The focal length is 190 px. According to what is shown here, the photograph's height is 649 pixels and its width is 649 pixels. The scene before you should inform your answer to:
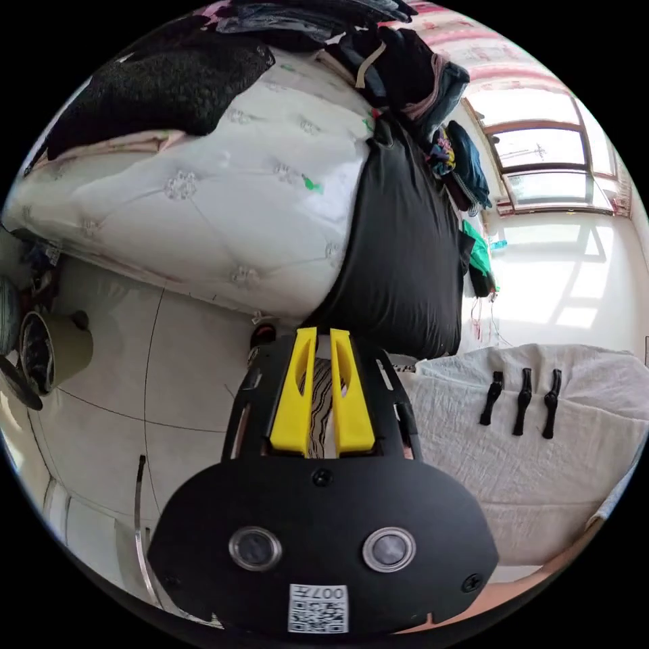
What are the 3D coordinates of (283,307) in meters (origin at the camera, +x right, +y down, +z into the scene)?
(-0.061, -0.032, 0.270)

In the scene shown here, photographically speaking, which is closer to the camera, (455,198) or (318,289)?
(318,289)

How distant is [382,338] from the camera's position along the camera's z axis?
1.199 feet

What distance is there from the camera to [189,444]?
0.73 m

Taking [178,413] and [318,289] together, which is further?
[178,413]

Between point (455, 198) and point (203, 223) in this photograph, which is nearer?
point (203, 223)

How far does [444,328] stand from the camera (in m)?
0.50

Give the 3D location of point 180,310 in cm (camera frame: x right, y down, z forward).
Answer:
(-68.1, -8.8, 73.8)

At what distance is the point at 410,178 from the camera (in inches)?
16.04

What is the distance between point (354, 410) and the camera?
7.2 centimetres

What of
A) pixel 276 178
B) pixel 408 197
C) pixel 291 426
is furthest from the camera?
pixel 408 197

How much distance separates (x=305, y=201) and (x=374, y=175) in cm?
22.2

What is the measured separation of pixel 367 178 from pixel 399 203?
0.11 m

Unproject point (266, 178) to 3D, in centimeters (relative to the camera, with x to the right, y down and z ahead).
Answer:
(-7.4, -18.5, 18.5)

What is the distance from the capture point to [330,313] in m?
0.28

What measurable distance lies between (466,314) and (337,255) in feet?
2.60

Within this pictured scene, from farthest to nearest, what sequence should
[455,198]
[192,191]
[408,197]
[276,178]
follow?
[455,198] > [408,197] > [276,178] > [192,191]

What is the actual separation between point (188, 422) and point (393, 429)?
109.4cm

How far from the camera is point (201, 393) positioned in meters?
0.79

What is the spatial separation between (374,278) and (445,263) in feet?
1.30

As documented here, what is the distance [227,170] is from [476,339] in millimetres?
1325

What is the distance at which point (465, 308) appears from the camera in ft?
2.39

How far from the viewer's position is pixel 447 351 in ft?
1.80
